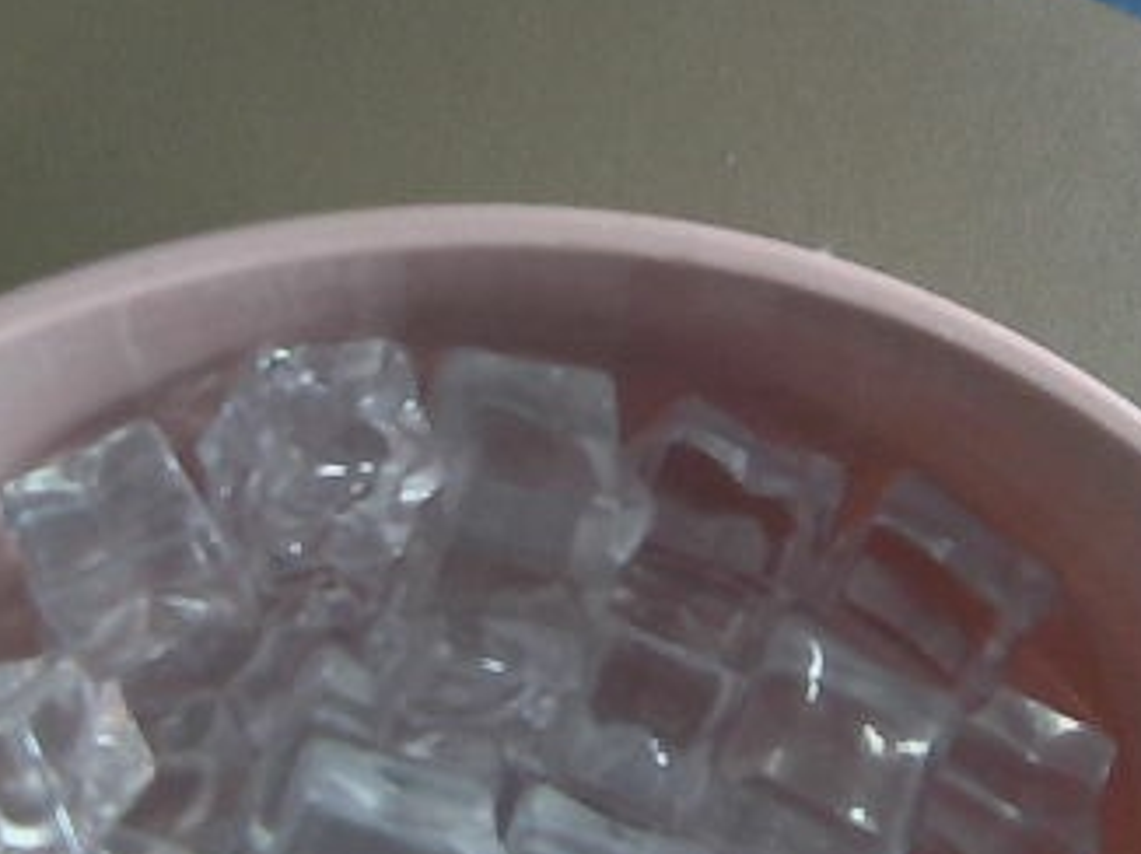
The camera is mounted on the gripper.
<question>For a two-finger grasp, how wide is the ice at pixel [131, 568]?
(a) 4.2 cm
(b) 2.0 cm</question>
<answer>b</answer>
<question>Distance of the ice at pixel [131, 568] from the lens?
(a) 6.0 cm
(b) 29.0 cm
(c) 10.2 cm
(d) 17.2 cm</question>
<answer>d</answer>
